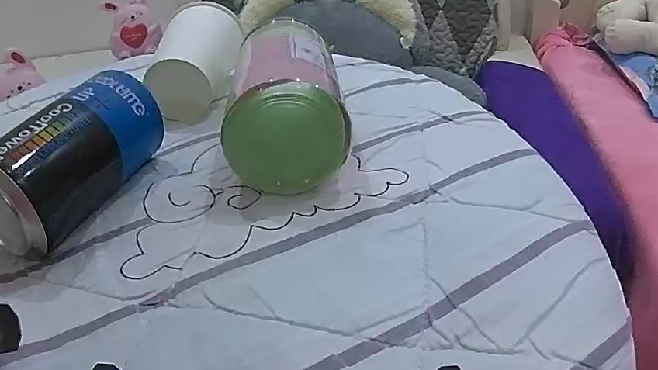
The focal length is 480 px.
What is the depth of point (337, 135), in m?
0.229
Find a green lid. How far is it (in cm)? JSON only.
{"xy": [285, 136], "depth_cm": 22.9}
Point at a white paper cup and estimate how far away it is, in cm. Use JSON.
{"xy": [195, 62], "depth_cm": 30.6}
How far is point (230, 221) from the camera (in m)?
0.237
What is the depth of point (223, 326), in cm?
18.4
